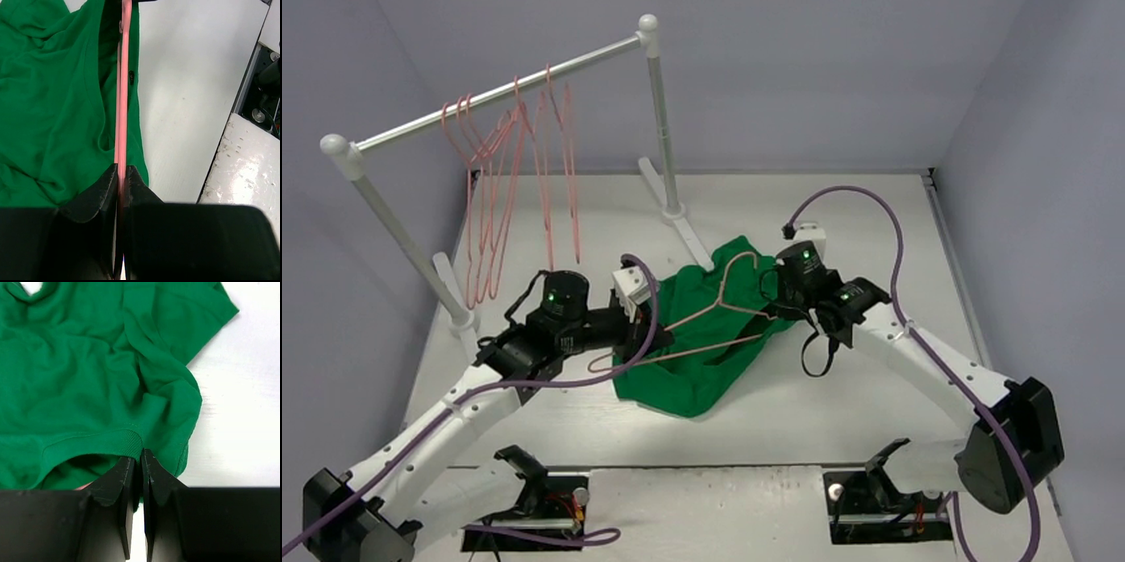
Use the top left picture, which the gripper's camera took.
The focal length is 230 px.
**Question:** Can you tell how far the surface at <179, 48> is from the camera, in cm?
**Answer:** 46.1 centimetres

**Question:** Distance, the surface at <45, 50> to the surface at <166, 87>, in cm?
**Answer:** 21.7 centimetres

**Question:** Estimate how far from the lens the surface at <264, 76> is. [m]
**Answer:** 0.460 metres

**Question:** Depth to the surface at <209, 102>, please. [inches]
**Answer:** 17.3 inches

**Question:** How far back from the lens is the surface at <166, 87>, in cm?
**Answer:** 42.4 centimetres

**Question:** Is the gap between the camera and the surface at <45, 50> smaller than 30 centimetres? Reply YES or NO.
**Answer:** NO

